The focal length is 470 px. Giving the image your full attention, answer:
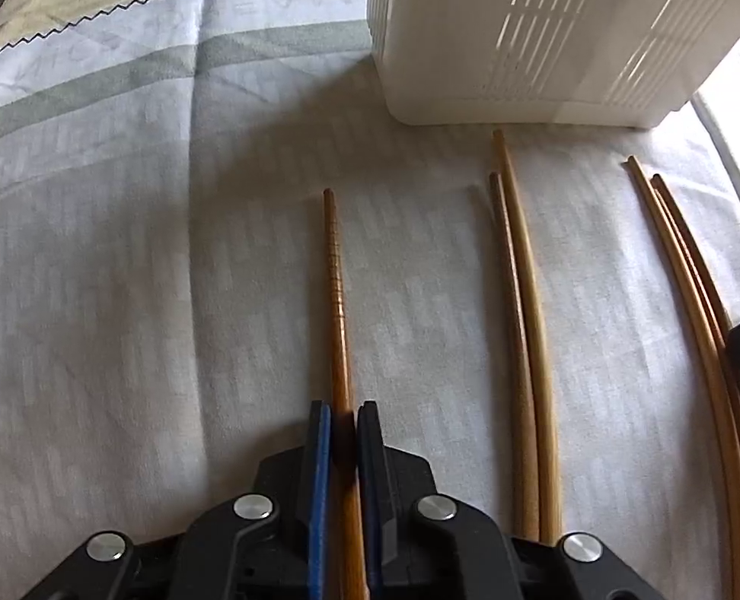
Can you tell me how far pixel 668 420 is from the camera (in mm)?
134

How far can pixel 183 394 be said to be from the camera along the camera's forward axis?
126 mm

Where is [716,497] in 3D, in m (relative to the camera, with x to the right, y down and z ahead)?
(0.129, 0.072, 0.126)

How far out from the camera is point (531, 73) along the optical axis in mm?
137

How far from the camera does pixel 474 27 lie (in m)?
0.12

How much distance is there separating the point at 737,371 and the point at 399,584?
0.505 feet

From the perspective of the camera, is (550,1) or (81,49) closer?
(550,1)

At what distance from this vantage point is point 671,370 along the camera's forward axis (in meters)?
0.14

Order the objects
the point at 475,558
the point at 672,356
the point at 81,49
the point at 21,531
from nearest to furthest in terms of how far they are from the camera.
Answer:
the point at 475,558, the point at 21,531, the point at 672,356, the point at 81,49

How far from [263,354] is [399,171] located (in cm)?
7.6

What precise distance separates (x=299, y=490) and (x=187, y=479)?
0.173 ft

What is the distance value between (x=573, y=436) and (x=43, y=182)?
20.9cm

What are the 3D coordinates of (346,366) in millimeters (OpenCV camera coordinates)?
(-7, 18, 130)

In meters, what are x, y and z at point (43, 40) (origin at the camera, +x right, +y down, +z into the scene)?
(-0.168, -0.138, 0.173)

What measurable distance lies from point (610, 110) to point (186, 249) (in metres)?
0.17

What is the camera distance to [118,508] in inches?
4.46

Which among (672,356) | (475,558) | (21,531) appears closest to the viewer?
(475,558)

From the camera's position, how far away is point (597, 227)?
0.15 m

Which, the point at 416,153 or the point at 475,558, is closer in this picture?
the point at 475,558

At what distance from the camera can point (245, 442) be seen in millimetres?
124

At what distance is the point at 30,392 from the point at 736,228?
0.29m

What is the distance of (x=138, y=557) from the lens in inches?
2.54

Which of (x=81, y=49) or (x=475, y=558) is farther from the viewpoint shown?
(x=81, y=49)
